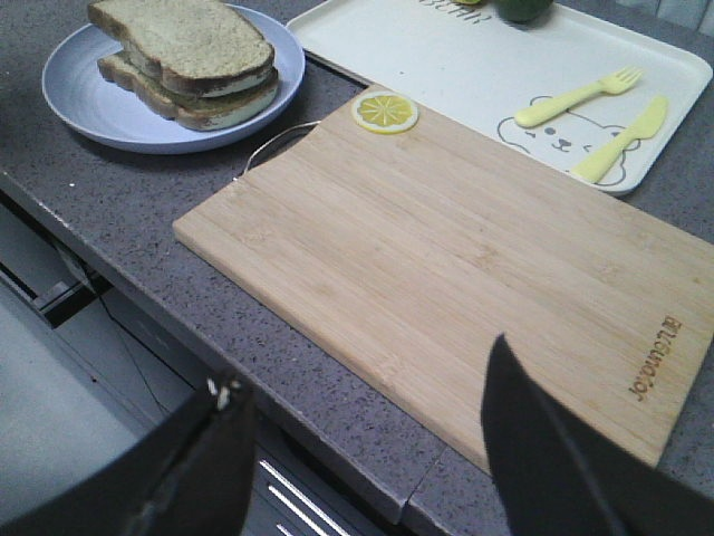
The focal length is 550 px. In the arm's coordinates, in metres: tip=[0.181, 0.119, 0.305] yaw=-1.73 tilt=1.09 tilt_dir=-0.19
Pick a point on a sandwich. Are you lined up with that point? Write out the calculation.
Sandwich: pixel (184, 57)
Going straight down, the gripper lands: below the image
Error right in the image ~ -0.134 m
Error up in the image ~ 0.364 m
Image right, in the arm's axes = (cos(yaw), sin(yaw)) = (cos(-1.73), sin(-1.73)) = (-0.159, -0.987)
Image up, in the arm's axes = (-sin(yaw), cos(yaw)) = (0.987, -0.159)
Move = error right * image right + error up * image up = -0.134 * (-0.159, -0.987) + 0.364 * (0.987, -0.159) = (0.381, 0.074) m
Goal = tip + move = (0.181, 0.119) + (0.381, 0.074) = (0.562, 0.193) m
Distance to move = sqrt(0.381**2 + 0.074**2) = 0.388 m
Lined up (within 0.02 m)? 0.388 >= 0.02, so no
